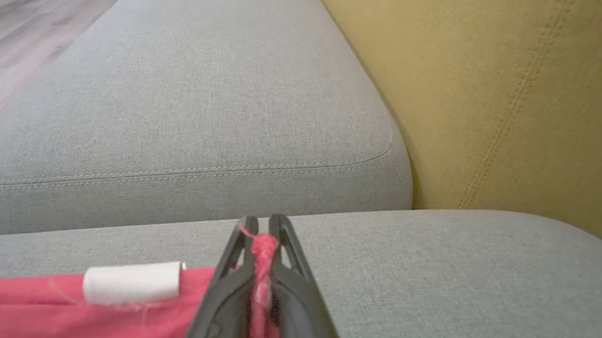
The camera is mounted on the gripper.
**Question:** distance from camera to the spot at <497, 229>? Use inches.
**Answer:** From the viewpoint of this photo, the spot at <497, 229> is 11.2 inches away.

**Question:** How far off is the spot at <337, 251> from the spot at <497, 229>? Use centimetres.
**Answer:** The estimated distance from the spot at <337, 251> to the spot at <497, 229> is 13.4 centimetres.

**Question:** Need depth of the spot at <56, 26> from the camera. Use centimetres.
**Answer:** The spot at <56, 26> appears at a camera distance of 183.5 centimetres.

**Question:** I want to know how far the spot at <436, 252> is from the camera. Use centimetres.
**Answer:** The camera is separated from the spot at <436, 252> by 25.0 centimetres.

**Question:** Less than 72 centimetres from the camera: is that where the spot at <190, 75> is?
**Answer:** Yes

